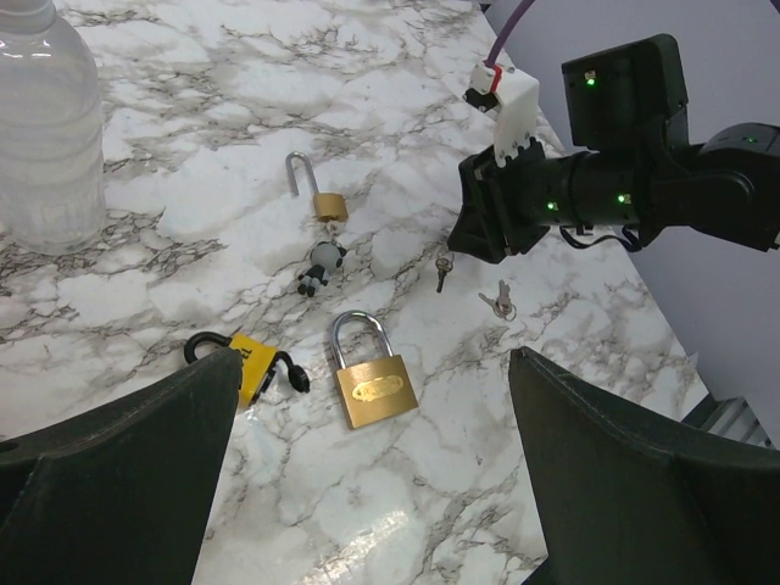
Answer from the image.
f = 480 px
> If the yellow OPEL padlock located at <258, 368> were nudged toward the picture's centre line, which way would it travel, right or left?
right
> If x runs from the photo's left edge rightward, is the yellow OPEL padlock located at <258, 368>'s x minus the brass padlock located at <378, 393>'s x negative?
yes
